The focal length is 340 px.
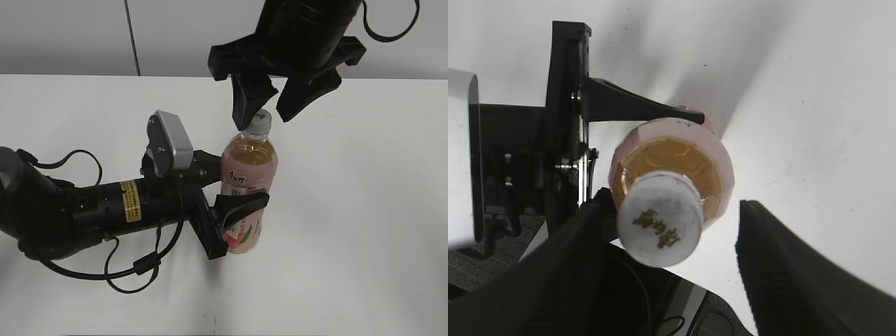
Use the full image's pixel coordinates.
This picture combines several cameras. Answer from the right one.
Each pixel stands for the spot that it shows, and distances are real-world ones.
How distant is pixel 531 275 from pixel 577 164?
0.12m

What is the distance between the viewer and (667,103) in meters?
0.32

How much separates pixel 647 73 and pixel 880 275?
28.6 centimetres

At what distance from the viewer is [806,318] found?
0.07 meters

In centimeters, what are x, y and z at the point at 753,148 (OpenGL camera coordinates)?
(7.5, 0.7, -32.1)

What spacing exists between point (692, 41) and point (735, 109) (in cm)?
7.3

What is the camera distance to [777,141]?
0.32 metres

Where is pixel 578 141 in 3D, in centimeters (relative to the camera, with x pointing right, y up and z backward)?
(-5.4, 0.8, -19.6)

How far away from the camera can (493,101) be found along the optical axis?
348 millimetres

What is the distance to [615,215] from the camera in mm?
200

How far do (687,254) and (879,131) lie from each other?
0.851ft

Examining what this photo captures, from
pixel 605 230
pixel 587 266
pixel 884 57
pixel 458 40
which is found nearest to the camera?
pixel 587 266

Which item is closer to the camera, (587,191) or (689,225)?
(689,225)

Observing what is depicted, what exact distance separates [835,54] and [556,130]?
241 millimetres

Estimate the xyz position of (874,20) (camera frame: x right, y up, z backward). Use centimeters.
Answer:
(16.5, 11.1, -28.5)

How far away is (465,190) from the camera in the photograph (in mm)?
123

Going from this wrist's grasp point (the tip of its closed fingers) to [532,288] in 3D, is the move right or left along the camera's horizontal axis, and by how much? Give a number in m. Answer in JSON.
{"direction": "left", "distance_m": 0.028}

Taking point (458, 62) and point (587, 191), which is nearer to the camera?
point (587, 191)

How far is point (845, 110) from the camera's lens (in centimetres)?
30.1

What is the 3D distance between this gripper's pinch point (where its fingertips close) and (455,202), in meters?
0.08

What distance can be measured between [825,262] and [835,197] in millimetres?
261

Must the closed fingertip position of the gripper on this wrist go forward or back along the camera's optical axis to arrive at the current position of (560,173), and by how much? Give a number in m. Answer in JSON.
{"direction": "forward", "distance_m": 0.058}

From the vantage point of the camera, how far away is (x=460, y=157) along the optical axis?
12.0 cm

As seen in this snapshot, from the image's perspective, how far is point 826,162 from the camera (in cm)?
31.2

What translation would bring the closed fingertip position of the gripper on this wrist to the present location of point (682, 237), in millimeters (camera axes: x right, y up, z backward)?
(4, -1, 10)

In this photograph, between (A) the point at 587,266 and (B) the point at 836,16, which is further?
(B) the point at 836,16

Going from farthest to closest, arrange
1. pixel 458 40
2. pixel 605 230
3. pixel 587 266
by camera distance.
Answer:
1. pixel 458 40
2. pixel 605 230
3. pixel 587 266
